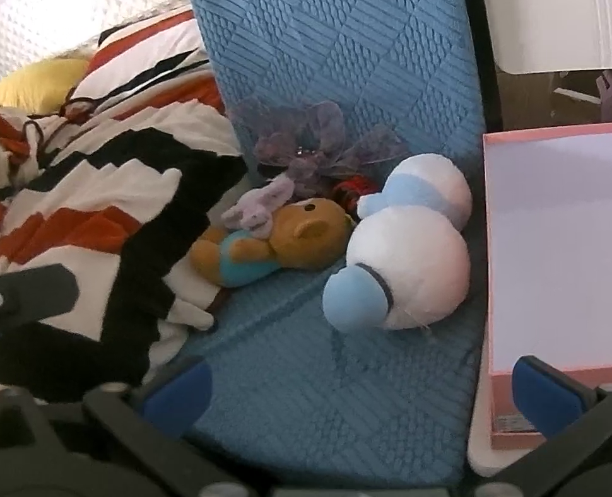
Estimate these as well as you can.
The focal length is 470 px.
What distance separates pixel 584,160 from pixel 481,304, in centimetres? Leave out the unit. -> 22.4
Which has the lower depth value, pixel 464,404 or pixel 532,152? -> pixel 464,404
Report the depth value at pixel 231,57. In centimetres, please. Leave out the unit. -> 58.5
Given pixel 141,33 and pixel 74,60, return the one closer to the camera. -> pixel 141,33
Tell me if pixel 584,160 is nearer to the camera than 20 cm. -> no
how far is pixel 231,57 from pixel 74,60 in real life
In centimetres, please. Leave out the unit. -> 110.1
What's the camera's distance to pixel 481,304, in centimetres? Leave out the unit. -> 46.3
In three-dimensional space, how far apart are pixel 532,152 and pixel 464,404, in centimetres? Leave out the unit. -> 30.5
